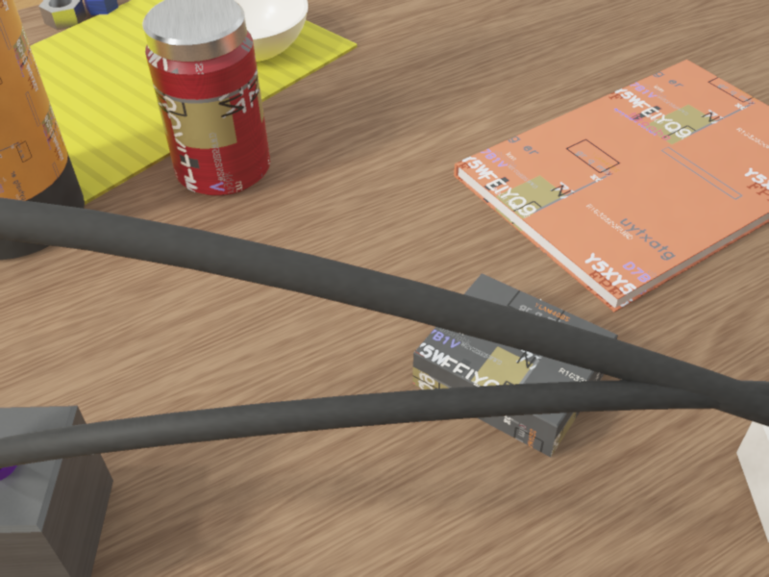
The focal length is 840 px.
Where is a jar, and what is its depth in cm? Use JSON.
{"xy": [208, 93], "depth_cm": 51.5}
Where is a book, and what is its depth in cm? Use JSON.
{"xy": [634, 181], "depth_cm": 56.4}
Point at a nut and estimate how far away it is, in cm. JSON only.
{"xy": [62, 12], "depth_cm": 73.2}
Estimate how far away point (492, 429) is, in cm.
44.3
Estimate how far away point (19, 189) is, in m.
0.507
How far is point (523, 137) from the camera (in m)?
0.600
